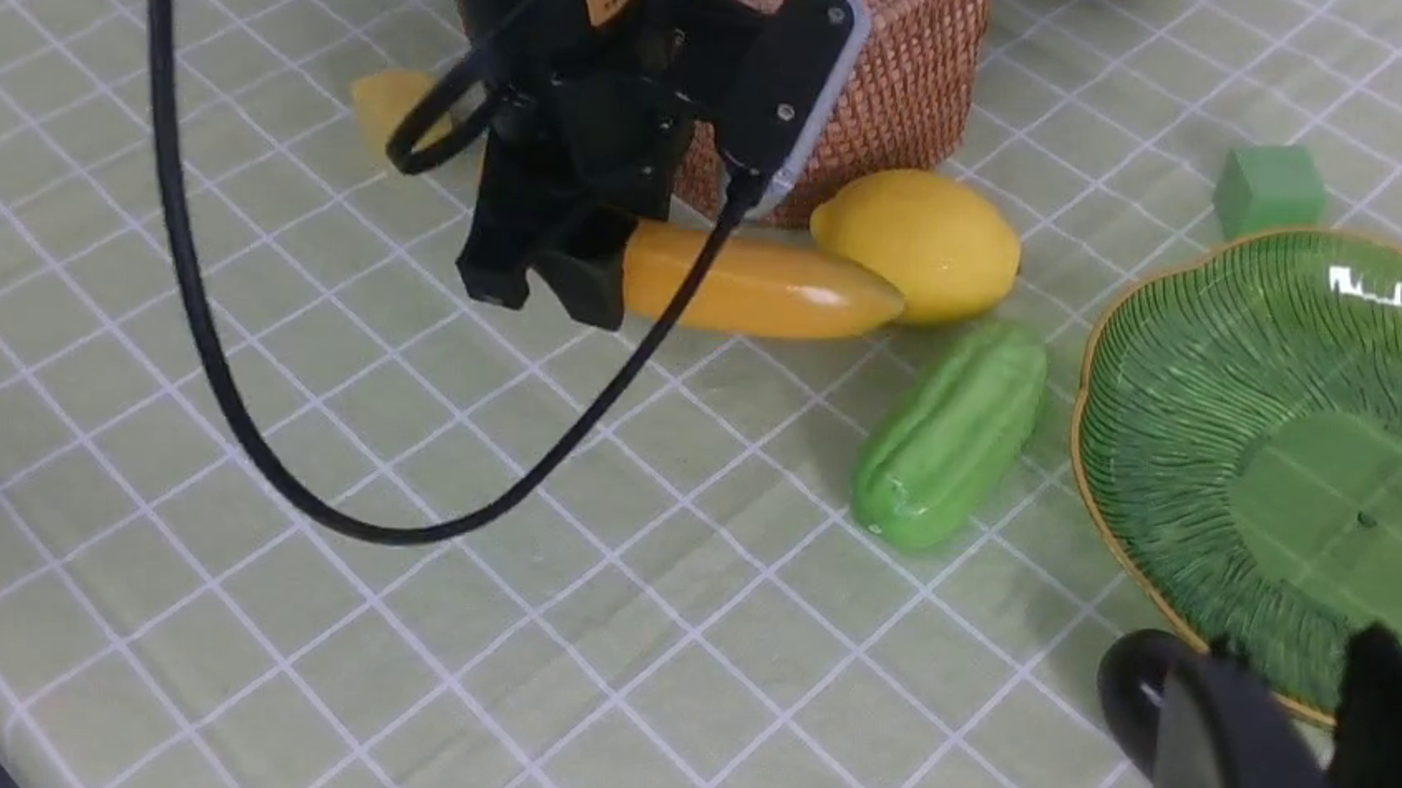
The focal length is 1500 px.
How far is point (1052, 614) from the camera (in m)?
0.576
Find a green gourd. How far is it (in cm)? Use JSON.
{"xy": [938, 453], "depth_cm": 57.0}
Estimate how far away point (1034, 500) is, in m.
0.610
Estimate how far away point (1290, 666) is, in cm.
55.8
